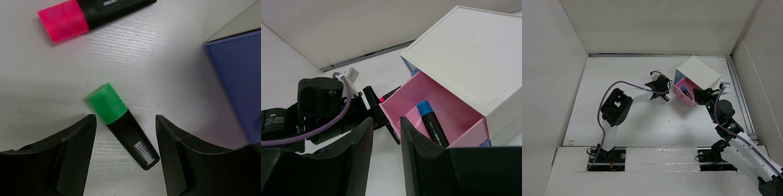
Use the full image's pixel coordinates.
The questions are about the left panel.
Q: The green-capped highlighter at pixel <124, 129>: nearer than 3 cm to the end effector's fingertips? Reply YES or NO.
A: YES
